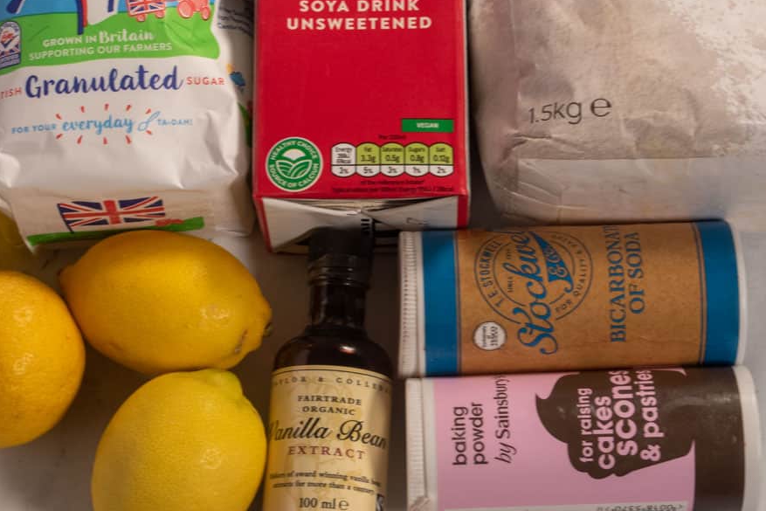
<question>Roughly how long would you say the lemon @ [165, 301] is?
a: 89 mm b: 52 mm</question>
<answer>a: 89 mm</answer>
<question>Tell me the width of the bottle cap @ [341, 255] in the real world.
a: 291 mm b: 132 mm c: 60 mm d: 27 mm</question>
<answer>d: 27 mm</answer>
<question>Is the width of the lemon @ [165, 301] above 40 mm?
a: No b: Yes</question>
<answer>b: Yes</answer>
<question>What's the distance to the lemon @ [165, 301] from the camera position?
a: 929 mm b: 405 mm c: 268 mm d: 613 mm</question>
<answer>d: 613 mm</answer>
